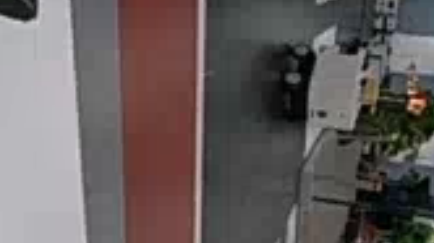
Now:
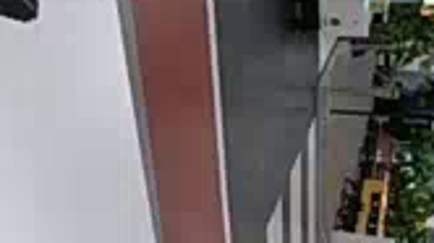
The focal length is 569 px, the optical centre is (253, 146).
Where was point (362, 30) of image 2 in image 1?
[348, 123]
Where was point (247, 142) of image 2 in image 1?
[225, 227]
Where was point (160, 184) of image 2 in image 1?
out of view
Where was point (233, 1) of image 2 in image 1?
[224, 88]
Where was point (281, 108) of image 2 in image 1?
[262, 193]
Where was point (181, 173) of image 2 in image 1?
out of view
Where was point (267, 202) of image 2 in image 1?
out of view
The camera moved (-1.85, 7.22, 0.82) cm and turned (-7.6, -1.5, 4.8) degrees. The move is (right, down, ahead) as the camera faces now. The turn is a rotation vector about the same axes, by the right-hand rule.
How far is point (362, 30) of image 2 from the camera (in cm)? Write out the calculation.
In image 1: (348, 123)
Lens distortion: small
Without the rotation = (348, 123) rotated by (7.6, 1.5, -4.8) degrees = (359, 38)
Shift in y = 38 - 30 = 8 px, too small to triangulate
Depth by eye ≈ 492.3 cm
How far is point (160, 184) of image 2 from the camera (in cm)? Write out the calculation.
In image 1: out of view, so can't triangulate
Depth by eye ≈ 264.5 cm
